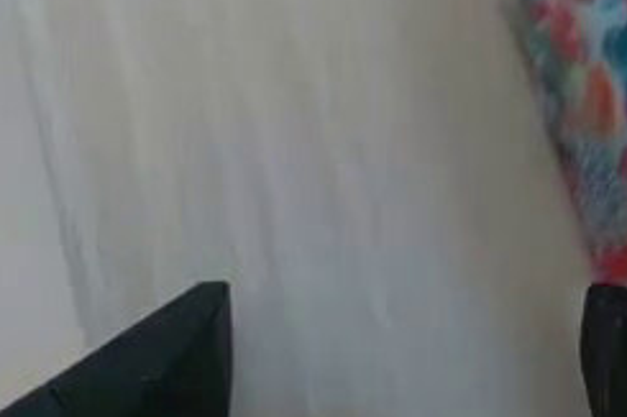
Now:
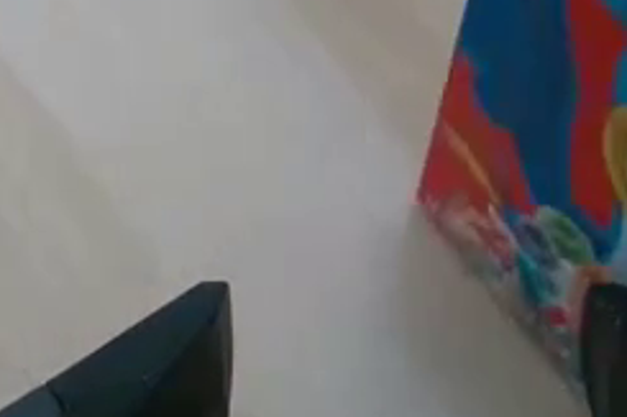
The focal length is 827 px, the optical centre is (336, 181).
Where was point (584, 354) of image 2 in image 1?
on the gripper
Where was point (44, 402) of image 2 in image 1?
on the gripper
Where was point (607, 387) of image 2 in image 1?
on the gripper
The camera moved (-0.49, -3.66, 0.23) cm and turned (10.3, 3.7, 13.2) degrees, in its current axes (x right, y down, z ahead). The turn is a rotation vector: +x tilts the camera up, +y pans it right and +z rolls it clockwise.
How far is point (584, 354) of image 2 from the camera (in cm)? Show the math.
In image 1: it moves with the camera, so can't triangulate
Depth by eye: about 10.6 cm
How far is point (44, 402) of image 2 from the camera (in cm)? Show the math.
In image 1: it moves with the camera, so can't triangulate
Depth by eye: about 7.1 cm
